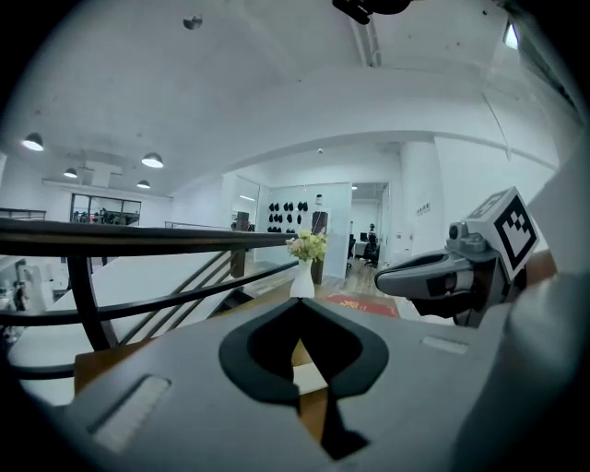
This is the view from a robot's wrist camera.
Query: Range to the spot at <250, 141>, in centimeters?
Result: 197.9 cm from the camera.
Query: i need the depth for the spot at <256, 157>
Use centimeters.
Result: It's roughly 197.5 cm from the lens.
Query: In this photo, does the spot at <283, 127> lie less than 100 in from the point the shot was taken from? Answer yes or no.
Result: Yes
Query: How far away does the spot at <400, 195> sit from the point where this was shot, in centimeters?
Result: I'd estimate 256.7 cm.
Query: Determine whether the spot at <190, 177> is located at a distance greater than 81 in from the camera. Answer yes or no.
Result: Yes
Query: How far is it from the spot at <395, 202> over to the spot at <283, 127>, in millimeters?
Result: It's about 2660 mm.
